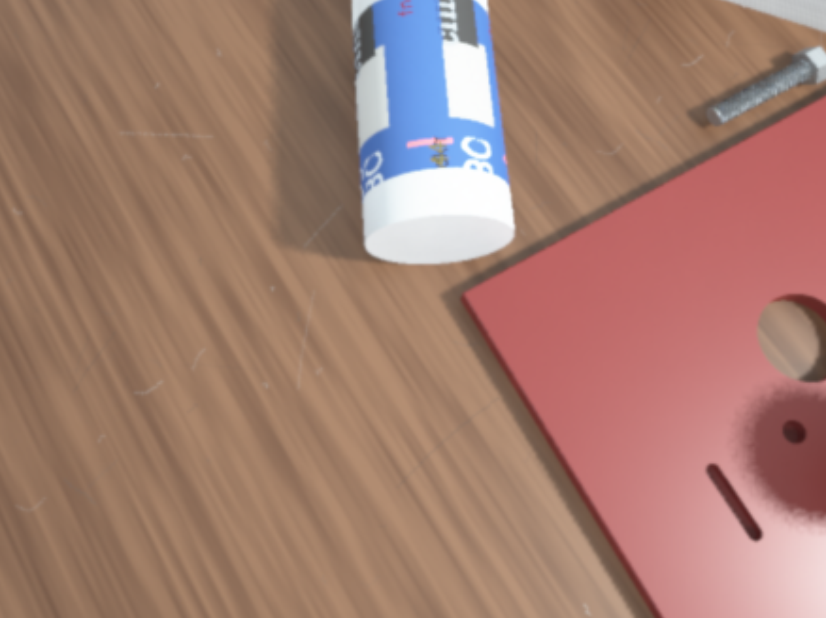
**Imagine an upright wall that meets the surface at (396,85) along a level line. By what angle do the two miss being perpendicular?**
28 deg.

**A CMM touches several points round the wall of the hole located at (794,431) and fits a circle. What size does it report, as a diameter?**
0.8 cm.

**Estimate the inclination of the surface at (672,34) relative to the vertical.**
90 deg.

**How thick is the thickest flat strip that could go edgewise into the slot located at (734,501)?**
0.5 cm.

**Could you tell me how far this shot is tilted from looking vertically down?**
15 deg.

